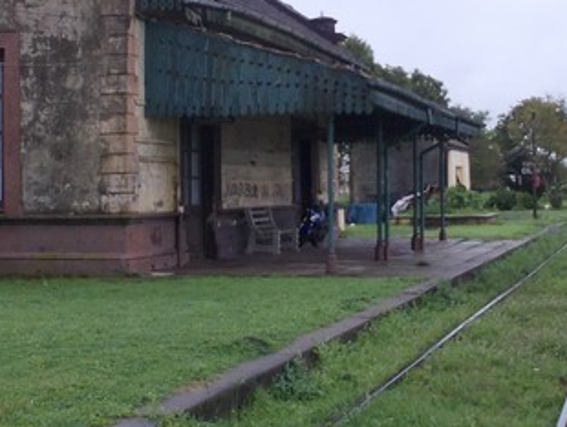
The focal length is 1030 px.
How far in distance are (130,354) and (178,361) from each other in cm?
53

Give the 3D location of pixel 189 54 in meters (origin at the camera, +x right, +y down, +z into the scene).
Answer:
(-1.38, -2.33, 14.95)

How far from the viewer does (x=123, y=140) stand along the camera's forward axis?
1438cm

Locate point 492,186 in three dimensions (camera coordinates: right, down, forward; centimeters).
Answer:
(1361, -182, 6716)

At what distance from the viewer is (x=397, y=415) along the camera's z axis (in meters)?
6.84

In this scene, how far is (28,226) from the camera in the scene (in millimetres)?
14876

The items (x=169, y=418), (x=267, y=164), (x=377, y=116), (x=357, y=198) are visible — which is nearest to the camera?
(x=169, y=418)

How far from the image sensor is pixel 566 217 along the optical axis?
133 feet

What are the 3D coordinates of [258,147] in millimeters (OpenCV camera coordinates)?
(-476, -1277, 19875)

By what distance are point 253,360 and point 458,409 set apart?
177cm

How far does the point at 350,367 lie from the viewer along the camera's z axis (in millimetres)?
8653

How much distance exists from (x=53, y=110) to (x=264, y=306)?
5184mm

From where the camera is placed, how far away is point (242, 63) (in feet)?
48.9

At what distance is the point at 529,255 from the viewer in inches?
818

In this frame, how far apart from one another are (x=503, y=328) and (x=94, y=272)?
624 cm

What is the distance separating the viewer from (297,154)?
75.5ft

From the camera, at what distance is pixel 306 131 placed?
23.3 meters

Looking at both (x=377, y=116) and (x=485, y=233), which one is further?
(x=485, y=233)

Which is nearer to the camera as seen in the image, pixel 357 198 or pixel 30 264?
pixel 30 264

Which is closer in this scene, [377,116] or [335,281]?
[335,281]

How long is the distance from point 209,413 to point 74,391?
898 millimetres

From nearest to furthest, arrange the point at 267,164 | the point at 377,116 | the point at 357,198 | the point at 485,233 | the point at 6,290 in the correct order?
the point at 6,290 → the point at 377,116 → the point at 267,164 → the point at 485,233 → the point at 357,198

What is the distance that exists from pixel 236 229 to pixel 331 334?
924 cm
